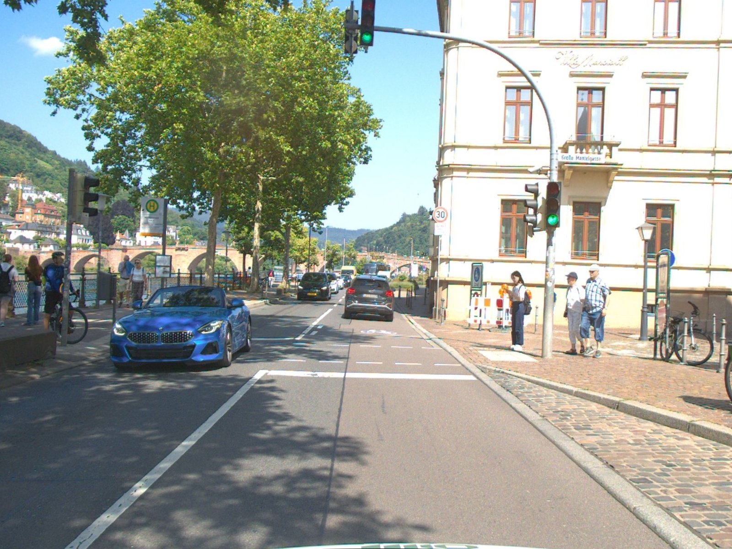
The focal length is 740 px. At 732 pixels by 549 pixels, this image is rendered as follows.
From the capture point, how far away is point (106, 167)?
3388cm

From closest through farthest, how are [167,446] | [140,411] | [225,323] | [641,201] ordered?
[167,446]
[140,411]
[225,323]
[641,201]

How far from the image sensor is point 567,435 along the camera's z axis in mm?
7172

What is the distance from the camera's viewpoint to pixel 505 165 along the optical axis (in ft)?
92.3

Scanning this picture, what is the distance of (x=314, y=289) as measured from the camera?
42.1 m

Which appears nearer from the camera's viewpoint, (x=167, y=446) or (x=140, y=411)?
(x=167, y=446)

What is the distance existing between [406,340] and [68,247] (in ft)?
26.5

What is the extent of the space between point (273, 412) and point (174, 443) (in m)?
1.62

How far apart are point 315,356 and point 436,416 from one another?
5978 millimetres

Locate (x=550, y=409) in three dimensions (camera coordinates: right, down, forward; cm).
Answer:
(213, 149, 851)

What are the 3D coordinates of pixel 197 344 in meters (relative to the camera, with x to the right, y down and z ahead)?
(-2.65, 1.06, 11.75)

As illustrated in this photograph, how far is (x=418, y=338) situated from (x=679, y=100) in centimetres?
1550

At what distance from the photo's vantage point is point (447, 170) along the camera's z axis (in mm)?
28542

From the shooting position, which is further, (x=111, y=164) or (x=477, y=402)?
(x=111, y=164)

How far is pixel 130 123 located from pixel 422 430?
33.5m

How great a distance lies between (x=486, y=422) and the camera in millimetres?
7831

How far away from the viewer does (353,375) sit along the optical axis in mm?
11370

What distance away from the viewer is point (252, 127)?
2963cm

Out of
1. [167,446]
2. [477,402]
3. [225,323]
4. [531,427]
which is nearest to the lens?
[167,446]

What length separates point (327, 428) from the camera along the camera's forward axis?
747 centimetres

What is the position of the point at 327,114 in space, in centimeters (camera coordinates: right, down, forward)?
(-159, -641, 3098)

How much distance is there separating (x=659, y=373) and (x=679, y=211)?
17.6 meters

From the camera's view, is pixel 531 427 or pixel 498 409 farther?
pixel 498 409
